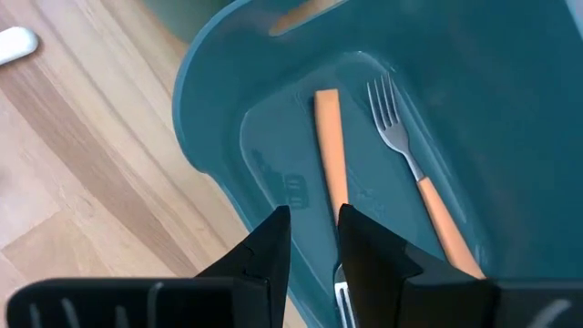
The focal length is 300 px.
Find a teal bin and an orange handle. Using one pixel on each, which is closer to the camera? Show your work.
Teal bin: pixel (480, 56), depth ~ 18.1 cm
Orange handle: pixel (329, 121), depth ~ 22.9 cm
Compare the depths: 18.1 < 22.9
Closer to the camera: teal bin
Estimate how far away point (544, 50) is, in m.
0.152
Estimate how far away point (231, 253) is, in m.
0.069
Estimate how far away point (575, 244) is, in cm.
19.2
